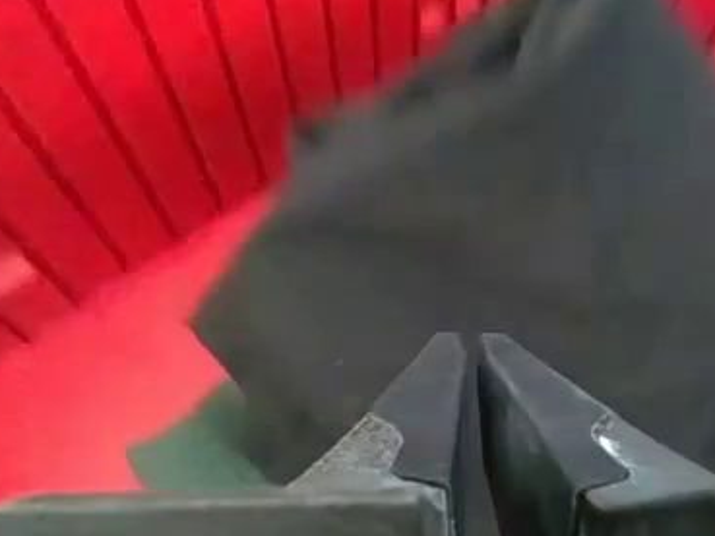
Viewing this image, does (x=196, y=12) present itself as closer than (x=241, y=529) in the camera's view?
No

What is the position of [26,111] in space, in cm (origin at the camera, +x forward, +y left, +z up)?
(28.0, 14.2, 6.8)

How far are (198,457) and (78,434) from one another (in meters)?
0.071

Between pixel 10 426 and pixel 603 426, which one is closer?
pixel 603 426

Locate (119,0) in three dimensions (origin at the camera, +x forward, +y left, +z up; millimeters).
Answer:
(270, 100, 113)

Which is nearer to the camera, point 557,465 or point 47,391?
point 557,465

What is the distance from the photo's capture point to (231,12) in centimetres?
30.7

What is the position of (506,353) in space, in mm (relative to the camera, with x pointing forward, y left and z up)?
(94, -23, -13)

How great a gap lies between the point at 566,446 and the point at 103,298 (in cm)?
36.5

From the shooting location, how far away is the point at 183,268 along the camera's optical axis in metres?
0.395

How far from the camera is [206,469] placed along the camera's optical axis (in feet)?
1.079

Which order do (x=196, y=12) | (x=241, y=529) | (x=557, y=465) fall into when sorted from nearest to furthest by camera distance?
(x=241, y=529), (x=557, y=465), (x=196, y=12)

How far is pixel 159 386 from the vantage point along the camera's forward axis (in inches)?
14.21

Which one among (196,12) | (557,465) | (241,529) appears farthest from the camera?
(196,12)

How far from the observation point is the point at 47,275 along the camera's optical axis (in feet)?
1.154

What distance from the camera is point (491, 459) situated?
0.300 feet

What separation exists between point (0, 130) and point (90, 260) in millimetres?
100

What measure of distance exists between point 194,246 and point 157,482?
14.2 centimetres

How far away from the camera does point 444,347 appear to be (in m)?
0.099

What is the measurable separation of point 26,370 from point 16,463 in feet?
0.171

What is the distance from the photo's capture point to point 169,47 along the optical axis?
0.980 ft

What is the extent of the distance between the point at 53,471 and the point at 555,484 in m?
0.343

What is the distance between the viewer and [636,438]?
0.066 meters
